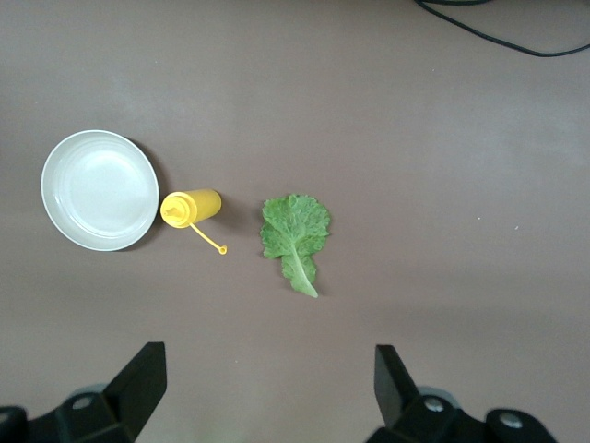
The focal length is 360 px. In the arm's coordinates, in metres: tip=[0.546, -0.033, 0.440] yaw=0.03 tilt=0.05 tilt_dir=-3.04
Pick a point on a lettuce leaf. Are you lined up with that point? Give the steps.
Lettuce leaf: at (293, 233)
Spot straight below the gripper: (300, 228)
Error right in the image ≈ -0.012 m
Error up in the image ≈ -0.008 m
Image right, in the arm's axes = (cos(yaw), sin(yaw)) = (cos(0.03), sin(0.03)) = (1.000, 0.030)
Image up, in the arm's axes = (-sin(yaw), cos(yaw)) = (-0.030, 1.000)
Move = error right × image right + error up × image up = -0.012 × (1.000, 0.030) + (-0.008) × (-0.030, 1.000) = (-0.012, -0.008) m
Target = tip + move = (0.546, -0.033) + (-0.012, -0.008) = (0.534, -0.041) m
Distance to move = √((-0.012)² + (-0.008)²) = 0.014 m
Lined up (within 0.02 m)? 0.014 < 0.02, so yes
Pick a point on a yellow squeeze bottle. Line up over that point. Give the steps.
Yellow squeeze bottle: at (185, 208)
Spot straight below the gripper: (300, 228)
Error right in the image ≈ -0.147 m
Error up in the image ≈ 0.044 m
Image right, in the arm's axes = (cos(yaw), sin(yaw)) = (cos(0.03), sin(0.03)) = (1.000, 0.030)
Image up, in the arm's axes = (-sin(yaw), cos(yaw)) = (-0.030, 1.000)
Move = error right × image right + error up × image up = -0.147 × (1.000, 0.030) + 0.044 × (-0.030, 1.000) = (-0.148, 0.040) m
Target = tip + move = (0.546, -0.033) + (-0.148, 0.040) = (0.398, 0.007) m
Distance to move = √((-0.148)² + 0.040²) = 0.153 m
Lined up before moving (within 0.02 m)? 0.153 ≥ 0.02, so no
